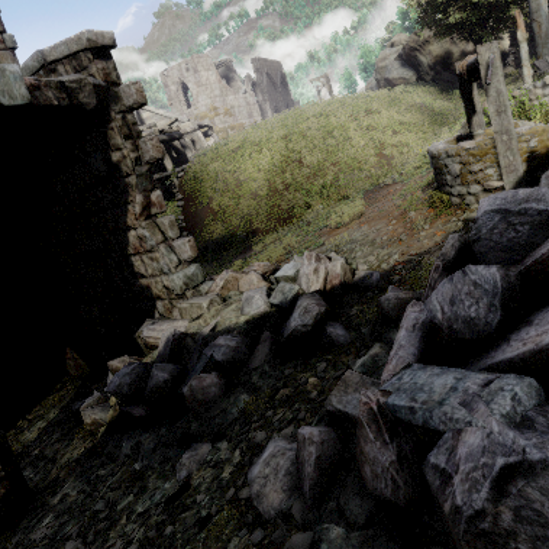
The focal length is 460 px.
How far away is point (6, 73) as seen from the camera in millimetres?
5358

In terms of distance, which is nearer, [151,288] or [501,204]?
[501,204]

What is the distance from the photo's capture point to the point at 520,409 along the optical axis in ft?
7.35

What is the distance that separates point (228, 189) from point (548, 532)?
1447 centimetres

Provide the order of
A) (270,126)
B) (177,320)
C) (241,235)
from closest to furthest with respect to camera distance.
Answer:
(177,320) < (241,235) < (270,126)

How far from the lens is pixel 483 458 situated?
214 centimetres

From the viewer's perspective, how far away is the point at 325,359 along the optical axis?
16.6ft

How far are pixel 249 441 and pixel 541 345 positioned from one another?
115 inches

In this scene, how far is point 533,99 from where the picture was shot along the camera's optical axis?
8.17 m

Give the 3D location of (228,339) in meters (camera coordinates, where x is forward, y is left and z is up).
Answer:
(5.71, 0.51, -0.73)

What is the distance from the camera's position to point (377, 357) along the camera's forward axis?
4.40m

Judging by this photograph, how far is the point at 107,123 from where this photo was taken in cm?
722

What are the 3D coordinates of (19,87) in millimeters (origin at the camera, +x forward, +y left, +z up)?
(5447, 2830, 2132)

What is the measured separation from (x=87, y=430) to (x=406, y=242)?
201 inches

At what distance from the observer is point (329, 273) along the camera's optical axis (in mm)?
6172

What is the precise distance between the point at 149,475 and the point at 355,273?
3.45 metres

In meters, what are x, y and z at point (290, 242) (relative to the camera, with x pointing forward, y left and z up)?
(9.95, -0.37, 0.72)

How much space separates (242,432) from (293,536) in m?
1.44

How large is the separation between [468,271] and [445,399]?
97cm

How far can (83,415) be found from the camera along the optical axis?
688 cm

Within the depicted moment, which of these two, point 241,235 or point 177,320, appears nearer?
point 177,320

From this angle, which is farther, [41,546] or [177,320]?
[177,320]

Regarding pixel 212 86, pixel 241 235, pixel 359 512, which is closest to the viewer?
pixel 359 512
